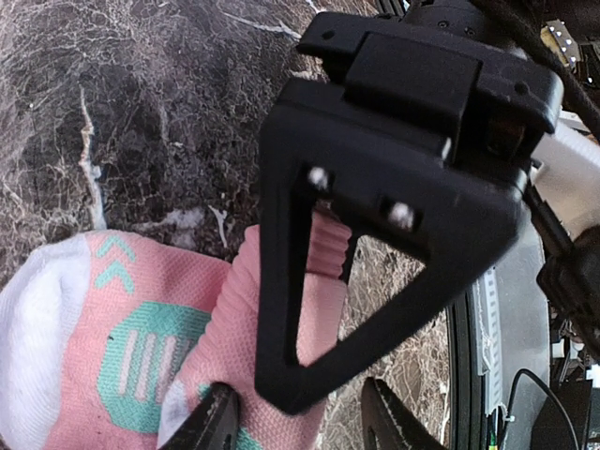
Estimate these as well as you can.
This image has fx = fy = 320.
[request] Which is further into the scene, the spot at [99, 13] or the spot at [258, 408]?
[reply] spot at [99, 13]
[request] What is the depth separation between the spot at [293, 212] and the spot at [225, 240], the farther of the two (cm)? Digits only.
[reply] 5.0
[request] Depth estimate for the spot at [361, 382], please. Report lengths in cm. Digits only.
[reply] 15.5
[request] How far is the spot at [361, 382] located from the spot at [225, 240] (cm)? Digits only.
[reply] 10.4
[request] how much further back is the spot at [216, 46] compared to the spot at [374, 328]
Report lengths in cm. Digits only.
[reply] 7.7
